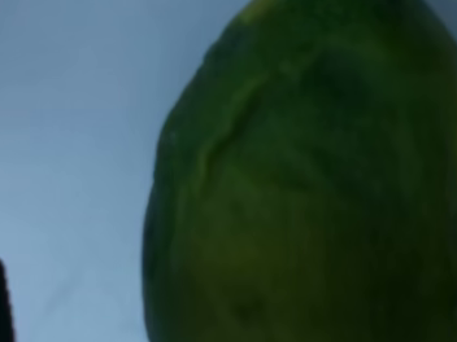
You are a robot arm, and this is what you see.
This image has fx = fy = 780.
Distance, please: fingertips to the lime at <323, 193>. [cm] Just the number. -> 1.6
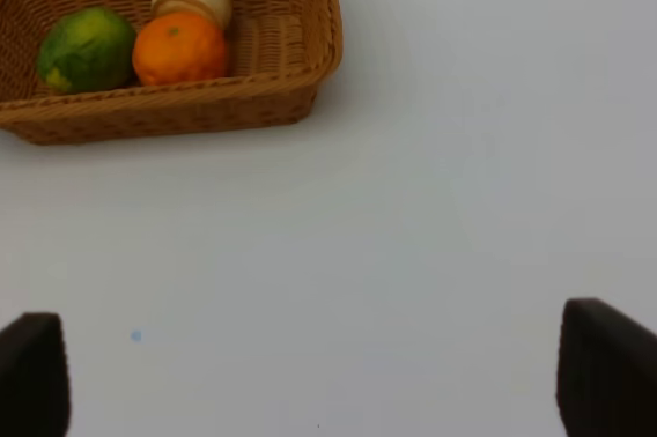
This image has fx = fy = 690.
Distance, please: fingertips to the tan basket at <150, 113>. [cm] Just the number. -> 41.7
